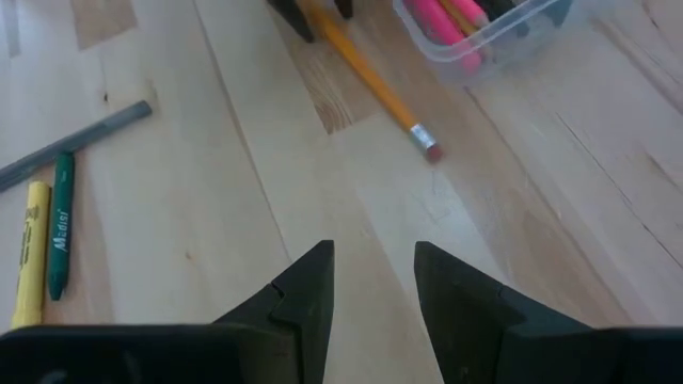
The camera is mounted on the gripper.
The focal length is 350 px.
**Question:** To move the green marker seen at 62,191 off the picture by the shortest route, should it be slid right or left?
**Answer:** left

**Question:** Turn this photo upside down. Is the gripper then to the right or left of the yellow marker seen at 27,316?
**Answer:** left

